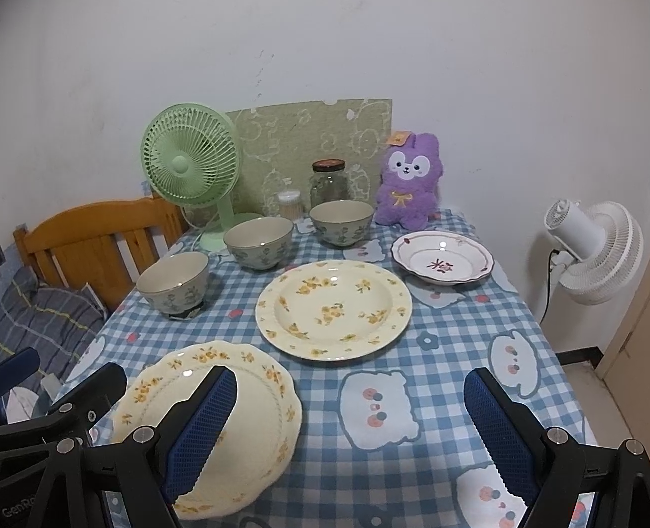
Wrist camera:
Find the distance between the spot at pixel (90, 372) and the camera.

34.7 cm

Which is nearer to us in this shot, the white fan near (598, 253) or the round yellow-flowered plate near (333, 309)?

The round yellow-flowered plate

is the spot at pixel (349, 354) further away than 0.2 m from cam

Yes

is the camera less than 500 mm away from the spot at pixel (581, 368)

No

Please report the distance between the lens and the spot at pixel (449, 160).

68.3 cm

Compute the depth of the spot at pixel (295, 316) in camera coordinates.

41.8 cm

